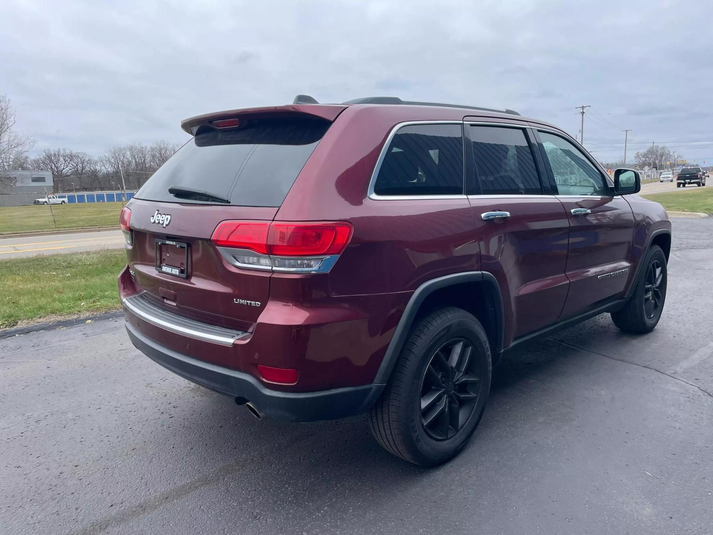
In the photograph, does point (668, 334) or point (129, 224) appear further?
point (668, 334)

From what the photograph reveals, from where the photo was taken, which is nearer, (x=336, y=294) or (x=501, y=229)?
(x=336, y=294)

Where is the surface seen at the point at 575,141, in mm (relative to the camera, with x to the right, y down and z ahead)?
(1762, -1011, 4172)

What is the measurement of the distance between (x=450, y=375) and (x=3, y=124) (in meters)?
32.5

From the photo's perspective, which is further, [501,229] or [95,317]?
[95,317]

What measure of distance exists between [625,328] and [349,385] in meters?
3.70

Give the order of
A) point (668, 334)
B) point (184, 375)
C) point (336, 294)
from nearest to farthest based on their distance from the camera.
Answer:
1. point (336, 294)
2. point (184, 375)
3. point (668, 334)

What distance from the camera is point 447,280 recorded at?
8.79 feet

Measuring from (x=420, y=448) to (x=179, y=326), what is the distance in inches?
54.6

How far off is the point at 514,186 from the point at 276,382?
1.99 meters

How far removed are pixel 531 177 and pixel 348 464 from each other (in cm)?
218

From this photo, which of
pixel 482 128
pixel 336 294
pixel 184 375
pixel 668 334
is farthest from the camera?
pixel 668 334

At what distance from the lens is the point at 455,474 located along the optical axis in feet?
9.18

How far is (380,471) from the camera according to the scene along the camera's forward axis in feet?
9.30

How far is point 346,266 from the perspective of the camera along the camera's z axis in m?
2.26

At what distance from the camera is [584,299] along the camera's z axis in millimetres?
3957

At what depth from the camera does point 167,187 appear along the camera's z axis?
296cm

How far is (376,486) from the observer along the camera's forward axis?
8.84 ft

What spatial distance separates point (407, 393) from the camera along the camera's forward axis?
2.54 meters

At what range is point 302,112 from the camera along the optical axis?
2508 millimetres

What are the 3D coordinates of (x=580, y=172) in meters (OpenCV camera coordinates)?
(1.77, -0.75, 4.09)

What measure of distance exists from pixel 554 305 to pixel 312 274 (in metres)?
2.12

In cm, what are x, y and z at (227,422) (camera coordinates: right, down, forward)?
(-84, 101, 338)
